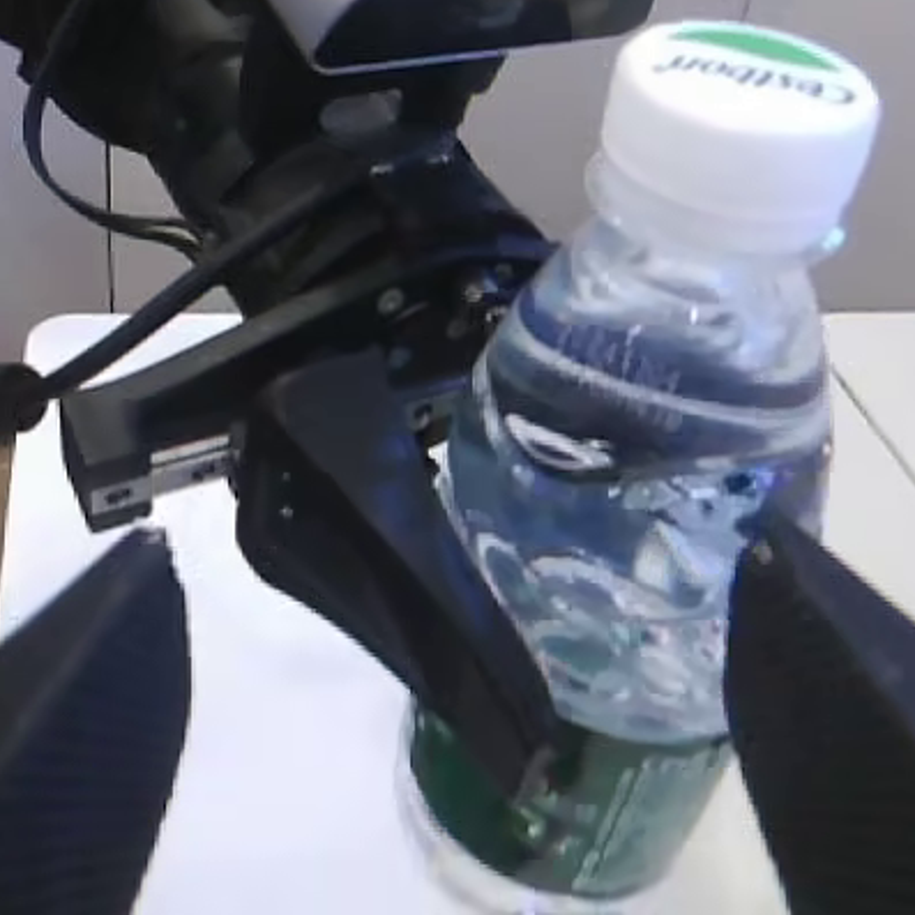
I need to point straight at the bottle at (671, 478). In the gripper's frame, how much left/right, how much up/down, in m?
Right: 0.037m, down: 0.029m
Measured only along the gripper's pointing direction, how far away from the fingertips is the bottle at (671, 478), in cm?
6.0cm
